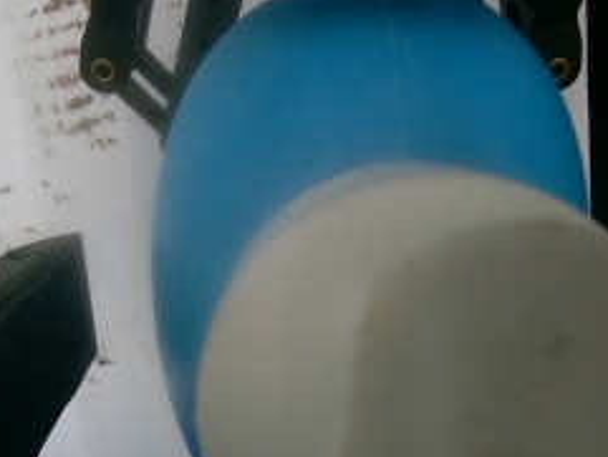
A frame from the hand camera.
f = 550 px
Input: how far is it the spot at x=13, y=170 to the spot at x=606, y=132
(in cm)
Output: Measured in 3D, the distance from the spot at x=13, y=170 to the spot at x=606, y=132 is 38 centimeters.
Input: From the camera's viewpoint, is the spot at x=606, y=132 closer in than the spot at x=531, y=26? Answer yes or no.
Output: no
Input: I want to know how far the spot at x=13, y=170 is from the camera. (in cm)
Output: From the lens, the spot at x=13, y=170 is about 27 centimeters away.
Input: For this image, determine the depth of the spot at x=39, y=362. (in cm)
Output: The spot at x=39, y=362 is at a depth of 9 centimeters.
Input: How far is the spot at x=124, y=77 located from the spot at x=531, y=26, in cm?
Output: The segment joining the spot at x=124, y=77 and the spot at x=531, y=26 has a length of 7 centimeters.
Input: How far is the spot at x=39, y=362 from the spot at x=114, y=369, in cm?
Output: The direct distance between the spot at x=39, y=362 and the spot at x=114, y=369 works out to 22 centimeters.
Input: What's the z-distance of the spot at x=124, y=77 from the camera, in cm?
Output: The distance from the camera to the spot at x=124, y=77 is 10 centimeters.
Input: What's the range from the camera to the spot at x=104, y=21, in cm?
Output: The spot at x=104, y=21 is at a depth of 9 centimeters.
